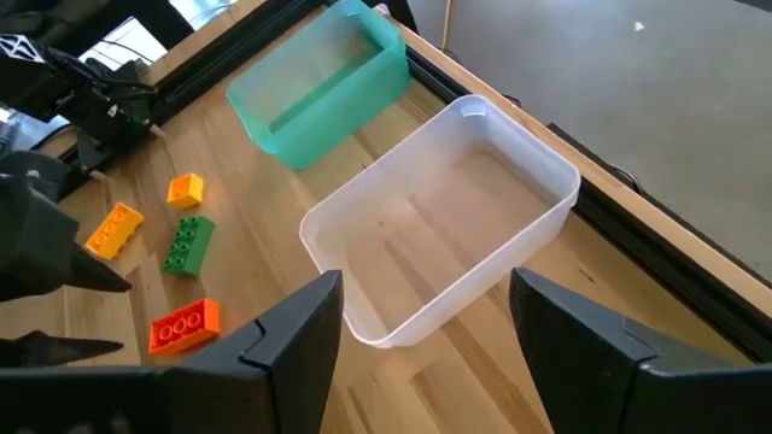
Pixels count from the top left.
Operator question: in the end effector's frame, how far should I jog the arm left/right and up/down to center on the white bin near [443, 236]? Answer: 3.2cm right; 8.0cm down.
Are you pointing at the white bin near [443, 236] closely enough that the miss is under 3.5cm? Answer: No.
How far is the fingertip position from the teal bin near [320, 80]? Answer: Approximately 44.7cm.
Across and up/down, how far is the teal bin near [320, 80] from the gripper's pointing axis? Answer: 10.5cm left; 4.5cm up.
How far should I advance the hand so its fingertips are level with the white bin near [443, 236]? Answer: 21.8cm forward.
